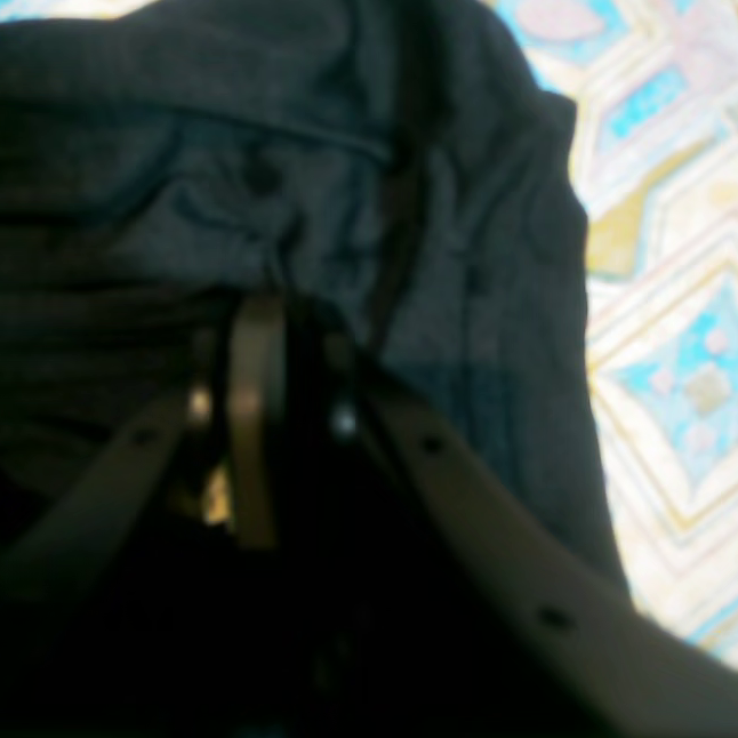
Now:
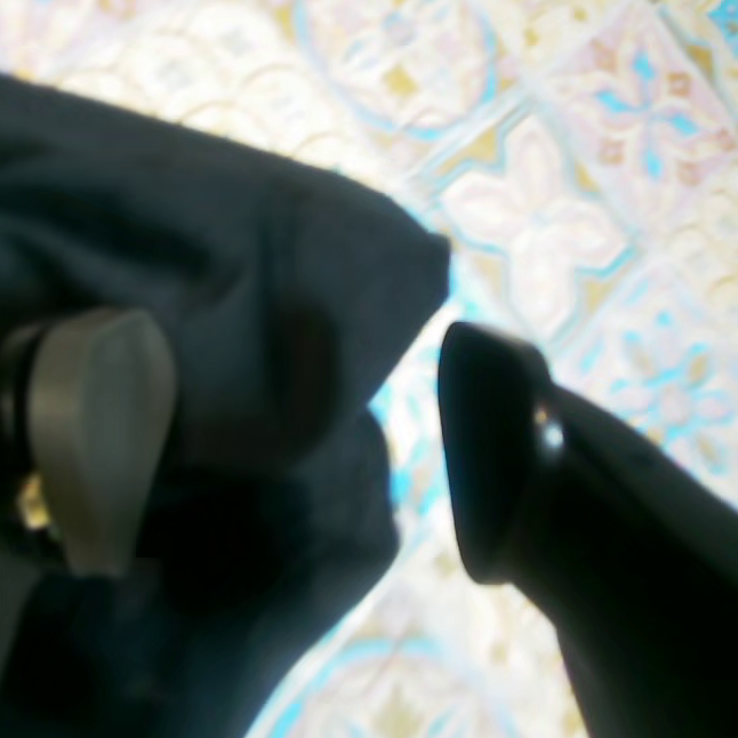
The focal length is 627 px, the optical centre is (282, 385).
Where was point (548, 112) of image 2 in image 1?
out of view
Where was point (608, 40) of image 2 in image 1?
out of view
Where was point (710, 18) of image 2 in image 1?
out of view
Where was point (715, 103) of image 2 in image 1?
out of view
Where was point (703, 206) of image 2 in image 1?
out of view
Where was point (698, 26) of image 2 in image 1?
out of view
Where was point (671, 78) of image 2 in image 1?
out of view
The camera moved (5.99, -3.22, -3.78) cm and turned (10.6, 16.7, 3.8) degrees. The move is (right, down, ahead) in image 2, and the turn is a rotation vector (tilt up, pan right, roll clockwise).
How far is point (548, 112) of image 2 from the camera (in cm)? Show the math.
Same point in image 1: out of view, so can't triangulate
Depth ≈ 24.4 cm
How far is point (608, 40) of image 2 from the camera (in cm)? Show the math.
Same point in image 1: out of view, so can't triangulate
Depth ≈ 26.6 cm
